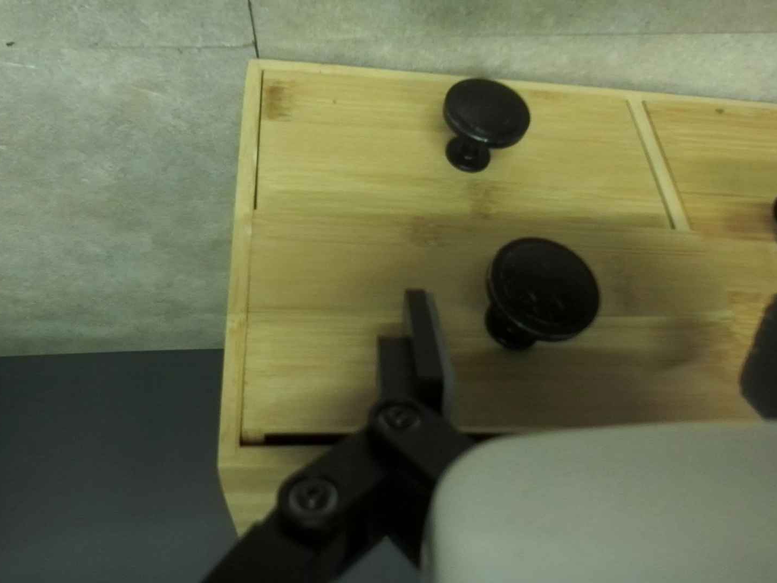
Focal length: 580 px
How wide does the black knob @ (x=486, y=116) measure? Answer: 2.9 cm, roughly.
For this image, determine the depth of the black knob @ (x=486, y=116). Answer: Close to 19.8 cm.
